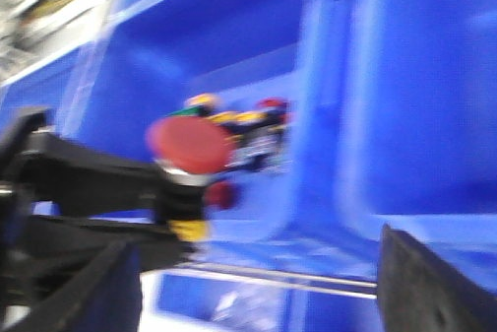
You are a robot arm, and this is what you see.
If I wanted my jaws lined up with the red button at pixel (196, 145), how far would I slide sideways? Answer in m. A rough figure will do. left 0.03
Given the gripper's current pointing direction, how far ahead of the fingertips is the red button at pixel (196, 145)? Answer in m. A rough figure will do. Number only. 0.10
